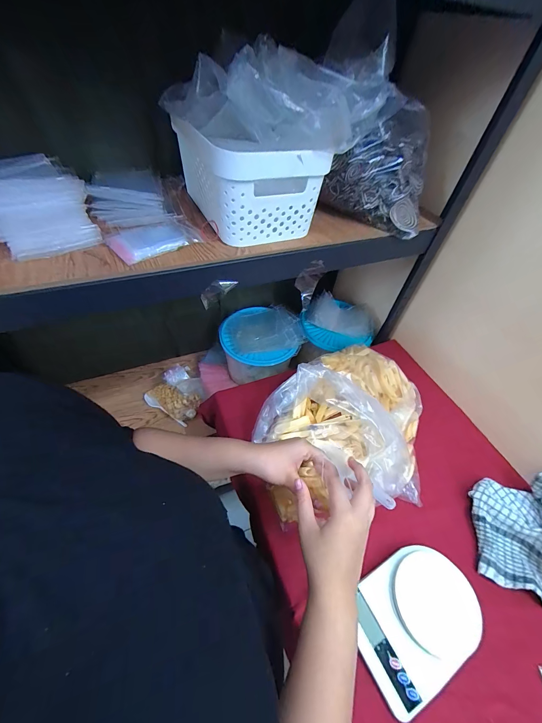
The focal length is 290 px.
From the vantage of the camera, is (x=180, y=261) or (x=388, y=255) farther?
(x=388, y=255)

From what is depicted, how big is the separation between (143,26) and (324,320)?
604 millimetres

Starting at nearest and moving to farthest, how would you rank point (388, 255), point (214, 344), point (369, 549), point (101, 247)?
point (101, 247), point (369, 549), point (388, 255), point (214, 344)

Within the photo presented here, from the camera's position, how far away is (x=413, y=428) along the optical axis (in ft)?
1.83

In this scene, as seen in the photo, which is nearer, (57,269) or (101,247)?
(57,269)

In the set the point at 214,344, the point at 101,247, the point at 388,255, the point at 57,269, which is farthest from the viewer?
the point at 214,344

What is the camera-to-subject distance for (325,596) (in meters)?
0.27

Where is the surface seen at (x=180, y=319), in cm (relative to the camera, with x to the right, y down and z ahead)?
(-21.9, -10.2, 68.8)

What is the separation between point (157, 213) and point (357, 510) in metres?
0.50

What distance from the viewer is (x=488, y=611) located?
41.1cm

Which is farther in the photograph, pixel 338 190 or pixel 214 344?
pixel 214 344

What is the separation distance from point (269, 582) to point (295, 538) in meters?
0.07

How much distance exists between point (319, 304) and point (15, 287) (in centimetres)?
63.0

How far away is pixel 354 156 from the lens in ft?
1.44

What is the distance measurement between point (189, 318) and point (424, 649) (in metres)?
0.70

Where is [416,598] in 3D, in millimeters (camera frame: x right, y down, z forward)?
(202, 327, 395)

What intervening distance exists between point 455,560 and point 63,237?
0.74 meters

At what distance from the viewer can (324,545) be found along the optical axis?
0.29 meters

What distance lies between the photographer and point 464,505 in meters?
0.50

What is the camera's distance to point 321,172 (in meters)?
0.38

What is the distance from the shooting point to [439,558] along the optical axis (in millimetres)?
429

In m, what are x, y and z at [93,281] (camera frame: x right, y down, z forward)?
(-0.218, -0.098, 0.350)

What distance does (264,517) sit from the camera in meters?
0.46
